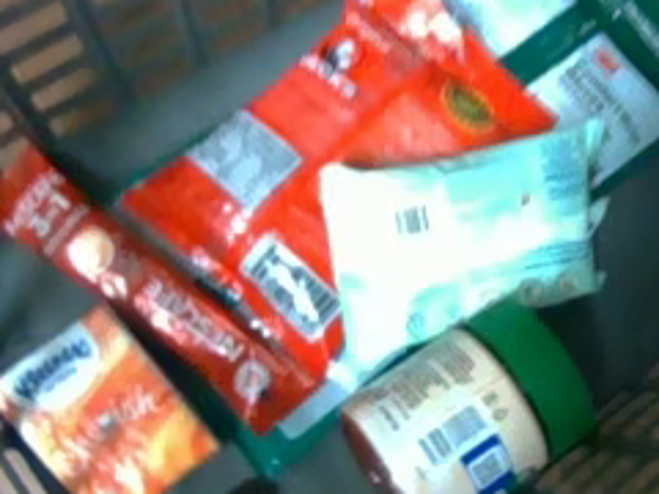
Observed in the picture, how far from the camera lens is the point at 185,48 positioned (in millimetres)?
378

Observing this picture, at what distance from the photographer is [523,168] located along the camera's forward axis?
37.4cm

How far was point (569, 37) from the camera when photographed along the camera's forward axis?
427 mm

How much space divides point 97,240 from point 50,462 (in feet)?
0.286

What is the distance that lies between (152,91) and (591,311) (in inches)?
8.46

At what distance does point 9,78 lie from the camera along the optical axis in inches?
13.21

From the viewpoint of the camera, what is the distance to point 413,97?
39.3 centimetres

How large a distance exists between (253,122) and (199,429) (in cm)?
12.8

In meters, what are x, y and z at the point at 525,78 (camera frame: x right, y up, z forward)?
(0.095, 0.082, 0.420)

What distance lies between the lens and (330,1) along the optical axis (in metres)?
0.411

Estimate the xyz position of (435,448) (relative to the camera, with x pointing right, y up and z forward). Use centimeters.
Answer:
(3.9, -7.3, 32.7)

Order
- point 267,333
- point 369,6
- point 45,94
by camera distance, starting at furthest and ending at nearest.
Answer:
point 369,6 → point 267,333 → point 45,94

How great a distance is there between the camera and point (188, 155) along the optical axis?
0.395m

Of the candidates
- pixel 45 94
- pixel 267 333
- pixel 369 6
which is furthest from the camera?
pixel 369 6

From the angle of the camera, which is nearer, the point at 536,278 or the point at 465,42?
the point at 536,278

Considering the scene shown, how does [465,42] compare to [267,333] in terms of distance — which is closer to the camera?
[267,333]

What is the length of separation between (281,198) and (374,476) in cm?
11.7

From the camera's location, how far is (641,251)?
41.0 centimetres

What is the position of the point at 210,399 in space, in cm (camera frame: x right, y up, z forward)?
(-4.7, -6.3, 39.0)

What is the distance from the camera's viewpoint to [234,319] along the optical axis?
0.385 meters

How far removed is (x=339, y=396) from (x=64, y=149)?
154mm

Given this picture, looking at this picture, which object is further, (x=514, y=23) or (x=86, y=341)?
(x=514, y=23)

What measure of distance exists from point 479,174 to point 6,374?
196 millimetres
